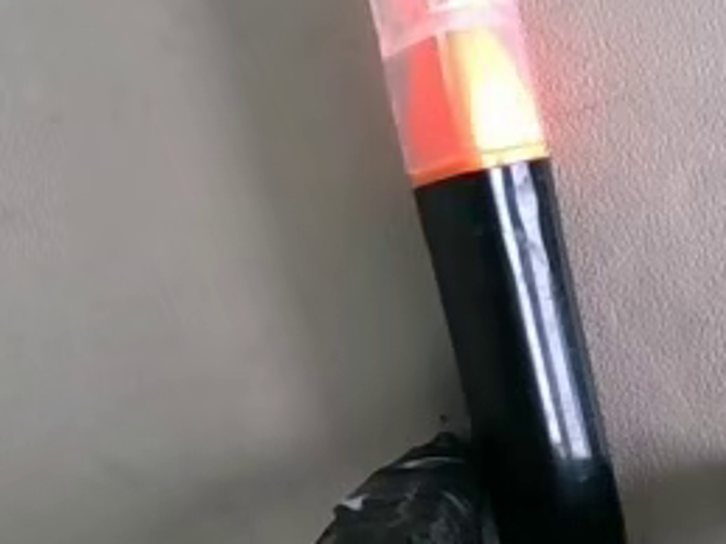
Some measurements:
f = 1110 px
Operator: Where along the depth axis is the pen near (545,480), counting from the camera?
Robot: About 3.6 in
Operator: Where along the depth axis is pixel (200,136), counting from the camera?
Robot: About 3.9 in
Operator: Where along the depth axis is pixel (40,441), counting from the camera?
Robot: About 3.9 in
